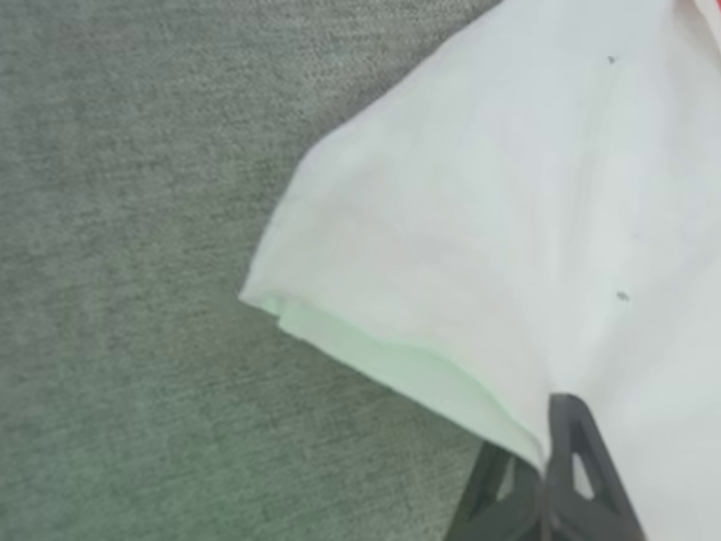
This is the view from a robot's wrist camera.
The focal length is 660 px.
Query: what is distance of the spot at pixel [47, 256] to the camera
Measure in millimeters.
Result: It's about 134 millimeters away.
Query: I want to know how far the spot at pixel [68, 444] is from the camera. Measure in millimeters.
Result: It's roughly 132 millimeters from the lens.
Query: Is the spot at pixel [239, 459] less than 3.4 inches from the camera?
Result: No.
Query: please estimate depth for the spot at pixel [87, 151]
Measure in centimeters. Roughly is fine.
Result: It's about 14 centimeters away.
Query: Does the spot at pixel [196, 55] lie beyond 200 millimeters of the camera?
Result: No.
